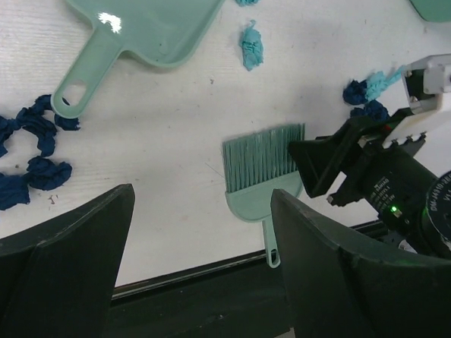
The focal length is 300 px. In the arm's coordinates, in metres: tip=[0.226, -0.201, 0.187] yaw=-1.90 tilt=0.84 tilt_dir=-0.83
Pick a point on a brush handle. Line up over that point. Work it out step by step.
Brush handle: pixel (269, 239)
Where the gripper would land: (126, 149)
Error right in the picture ≈ 0.184 m
Error up in the picture ≈ -0.135 m
Picture right, in the arm's axes = (cos(yaw), sin(yaw)) = (cos(-1.90), sin(-1.90)) = (-0.323, -0.946)
Picture up, in the arm's axes = (-sin(yaw), cos(yaw)) = (0.946, -0.323)
Move = error right × picture right + error up × picture up = 0.184 × (-0.323, -0.946) + (-0.135) × (0.946, -0.323) = (-0.187, -0.130) m
Goal = tip + move = (0.226, -0.201) + (-0.187, -0.130) = (0.039, -0.331) m
Distance to move = √((-0.187)² + (-0.130)²) = 0.228 m
Lined up before the move (within 0.02 m)? 0.228 ≥ 0.02, so no
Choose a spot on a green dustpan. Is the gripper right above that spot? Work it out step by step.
Green dustpan: pixel (154, 17)
Where the gripper would land: (126, 149)
Error right in the picture ≈ 0.029 m
Error up in the picture ≈ 0.127 m
Picture right, in the arm's axes = (cos(yaw), sin(yaw)) = (cos(-1.90), sin(-1.90)) = (-0.323, -0.946)
Picture up, in the arm's axes = (-sin(yaw), cos(yaw)) = (0.946, -0.323)
Move = error right × picture right + error up × picture up = 0.029 × (-0.323, -0.946) + 0.127 × (0.946, -0.323) = (0.111, -0.068) m
Goal = tip + move = (0.226, -0.201) + (0.111, -0.068) = (0.337, -0.269) m
Distance to move = √(0.111² + (-0.068)²) = 0.130 m
Lined up (within 0.02 m)? 0.130 ≥ 0.02, so no
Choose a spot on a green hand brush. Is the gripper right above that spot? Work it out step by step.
Green hand brush: pixel (260, 166)
Where the gripper would land: (126, 149)
Error right in the picture ≈ 0.164 m
Error up in the picture ≈ -0.032 m
Picture right, in the arm's axes = (cos(yaw), sin(yaw)) = (cos(-1.90), sin(-1.90)) = (-0.323, -0.946)
Picture up, in the arm's axes = (-sin(yaw), cos(yaw)) = (0.946, -0.323)
Move = error right × picture right + error up × picture up = 0.164 × (-0.323, -0.946) + (-0.032) × (0.946, -0.323) = (-0.083, -0.145) m
Goal = tip + move = (0.226, -0.201) + (-0.083, -0.145) = (0.143, -0.346) m
Distance to move = √((-0.083)² + (-0.145)²) = 0.167 m
Lined up (within 0.02 m)? 0.167 ≥ 0.02, so no
